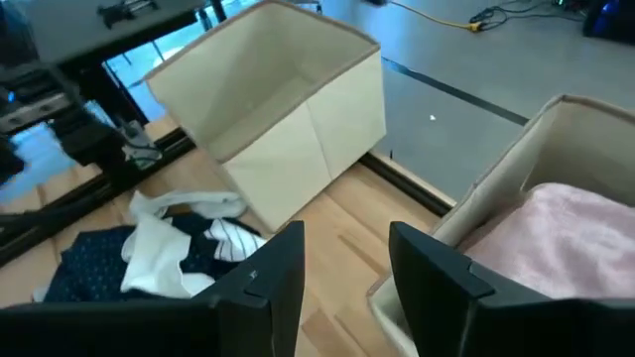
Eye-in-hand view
- Which is the closer of the two, the point at 498,228 or the point at 328,236?
- the point at 498,228
- Camera distance of the point at 358,321 (inches)? Round it.
- 18 in
- How far is the point at 452,220 located from the point at 358,321 (inches)? Round it.
- 9 in
